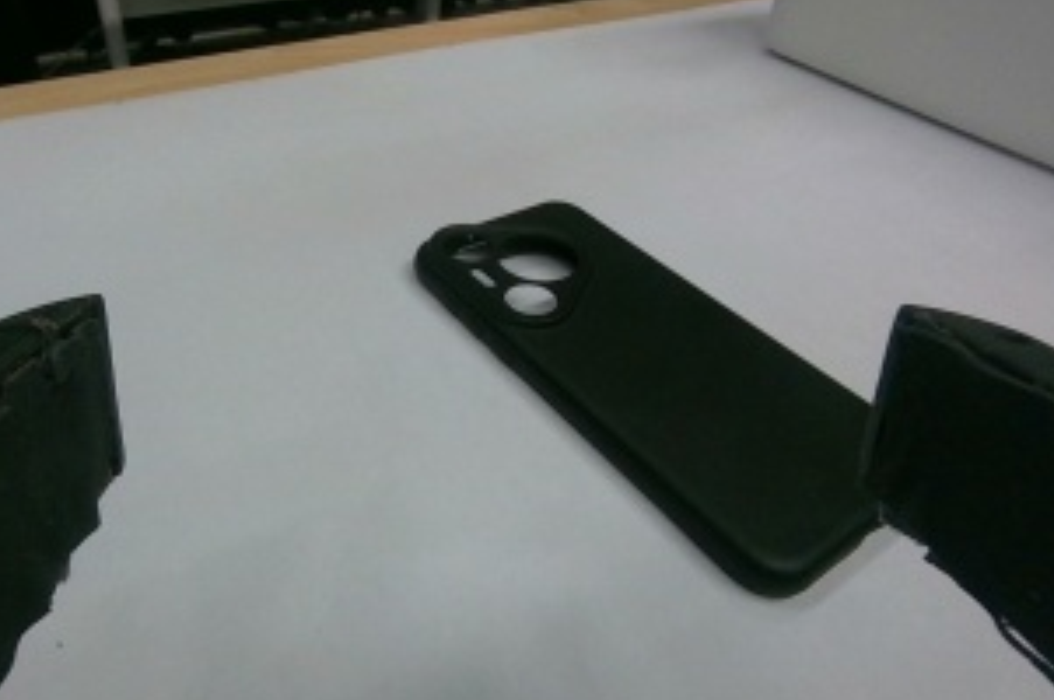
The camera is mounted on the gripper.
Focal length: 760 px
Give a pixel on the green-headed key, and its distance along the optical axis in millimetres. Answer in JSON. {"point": null, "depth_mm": null}
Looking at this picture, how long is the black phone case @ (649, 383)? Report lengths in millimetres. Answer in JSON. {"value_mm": 163}
